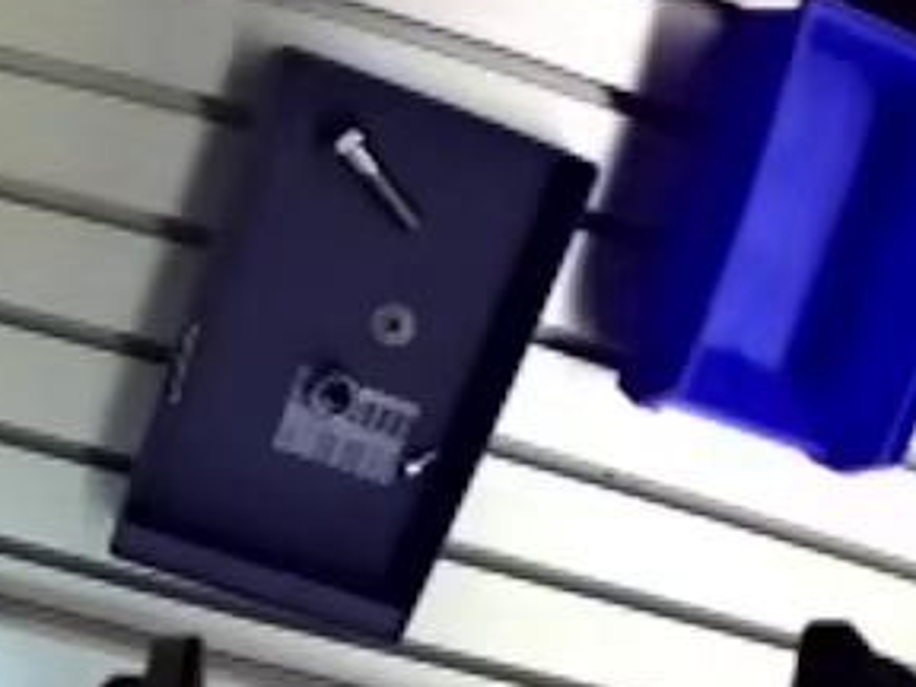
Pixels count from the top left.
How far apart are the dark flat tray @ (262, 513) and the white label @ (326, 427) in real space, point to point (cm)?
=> 4.5 centimeters
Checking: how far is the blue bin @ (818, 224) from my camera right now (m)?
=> 0.462 meters
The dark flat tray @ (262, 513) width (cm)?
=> 12.5 centimeters
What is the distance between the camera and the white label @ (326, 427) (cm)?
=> 48.9 centimeters
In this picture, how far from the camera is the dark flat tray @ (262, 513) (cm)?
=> 50.3 centimeters
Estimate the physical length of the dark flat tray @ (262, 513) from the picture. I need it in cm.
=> 20.9 centimeters
